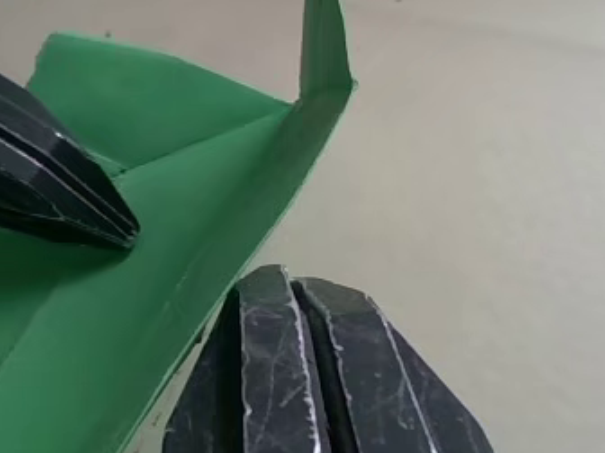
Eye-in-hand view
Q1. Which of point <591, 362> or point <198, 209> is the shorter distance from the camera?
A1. point <591, 362>

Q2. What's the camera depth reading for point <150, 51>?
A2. 21.1 cm

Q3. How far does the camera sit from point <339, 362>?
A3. 7.2 cm

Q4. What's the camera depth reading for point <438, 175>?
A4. 17.4 cm

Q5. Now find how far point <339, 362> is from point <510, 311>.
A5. 8.4 cm

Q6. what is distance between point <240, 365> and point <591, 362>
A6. 9.1 cm

